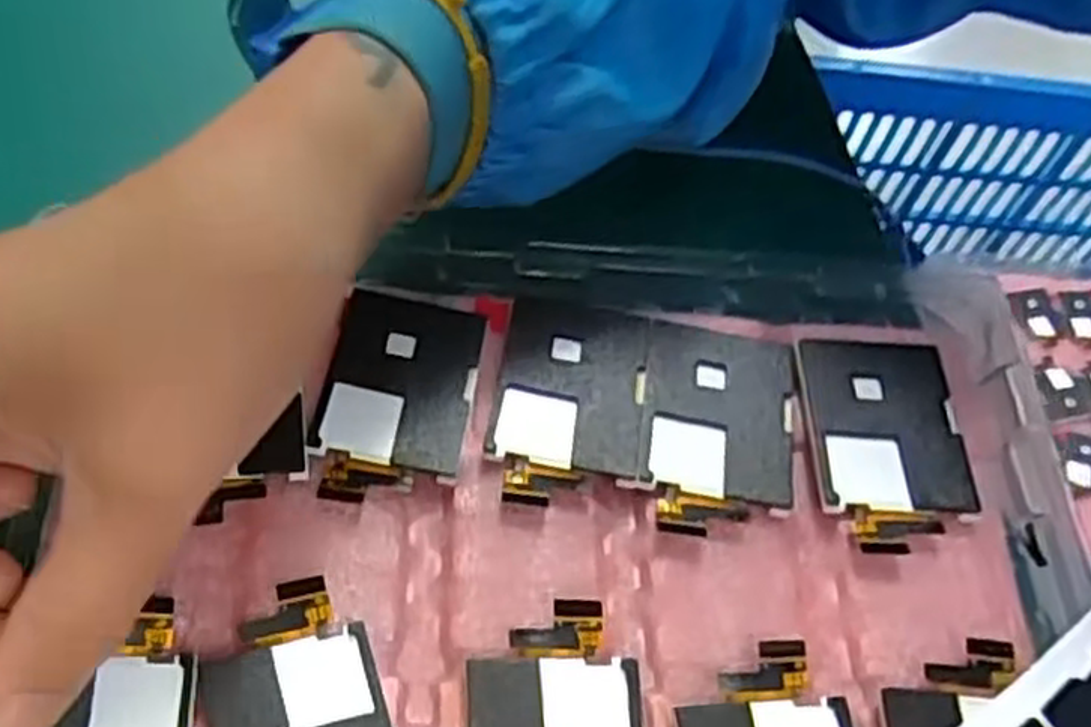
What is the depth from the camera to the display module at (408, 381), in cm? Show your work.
Opposite edges: (397, 294), (359, 500)
True size across the line of sight: about 5.0 cm
Size in the image = sqrt((397 - 359)^2 + (500 - 294)^2) = 209 px
Focal length: about 1060 px
Depth = focal length * true size / size in the image = 1060 * 5.0 / 209 = 25.4 cm
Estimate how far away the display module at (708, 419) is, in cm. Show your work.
Opposite edges: (695, 326), (695, 520)
True size across the line of sight: about 4.6 cm
Size in the image = 520 - 326 = 194 px
Depth = focal length * true size / size in the image = 1060 * 4.6 / 194 = 25.1 cm
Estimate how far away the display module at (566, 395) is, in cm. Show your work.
Opposite edges: (540, 301), (540, 489)
True size across the line of sight: about 4.5 cm
Size in the image = 489 - 301 = 188 px
Depth = focal length * true size / size in the image = 1060 * 4.5 / 188 = 25.4 cm
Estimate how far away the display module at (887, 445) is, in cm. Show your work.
Opposite edges: (887, 342), (887, 551)
True size across the line of sight: about 5.0 cm
Size in the image = 551 - 342 = 209 px
Depth = focal length * true size / size in the image = 1060 * 5.0 / 209 = 25.4 cm
